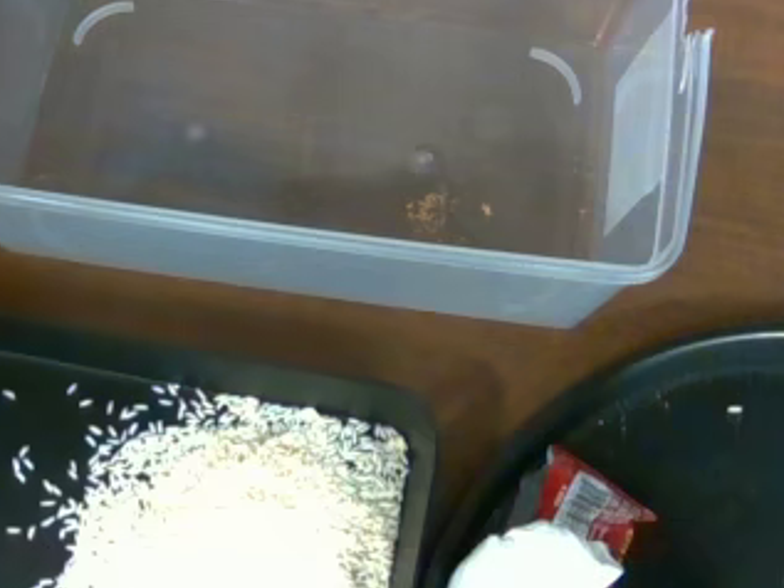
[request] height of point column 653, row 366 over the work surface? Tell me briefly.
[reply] Its height is 1.7 centimeters.
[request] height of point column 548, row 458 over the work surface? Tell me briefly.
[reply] It's 1.5 centimeters up.
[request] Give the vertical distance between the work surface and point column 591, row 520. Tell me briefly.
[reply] Its height is 2.2 centimeters.
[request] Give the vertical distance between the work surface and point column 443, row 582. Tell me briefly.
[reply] Its height is 1.7 centimeters.
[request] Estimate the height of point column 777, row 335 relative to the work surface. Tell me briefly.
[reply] It's 2.2 centimeters up.
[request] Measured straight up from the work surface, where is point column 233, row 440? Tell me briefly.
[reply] Its height is 0.0 centimeters.
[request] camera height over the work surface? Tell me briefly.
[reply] It's 37.5 centimeters up.
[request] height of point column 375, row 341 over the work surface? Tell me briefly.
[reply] Its height is 0.0 centimeters.
